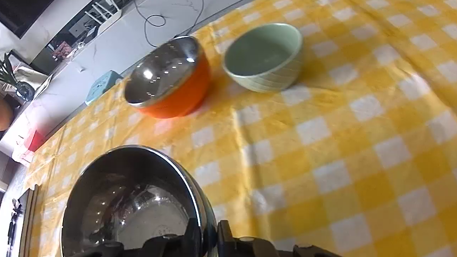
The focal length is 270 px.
Width across the orange bowl at (182,59), please. I need it in millimeters. Answer in a sentence.
Answer:
The span of the orange bowl at (182,59) from edge to edge is 106 millimetres.
Roughly how far is the orange bowl at (182,59) from the small green bowl at (263,60) in the actual scene? I need it in millimeters. Answer in a sentence.
Answer:
The estimated distance from the small green bowl at (263,60) to the orange bowl at (182,59) is 113 millimetres.
Camera-to-orange bowl at (182,59) range? I need it in millimeters. Answer in a sentence.
Answer:
Seen from the camera, the orange bowl at (182,59) lies at a depth of 348 millimetres.
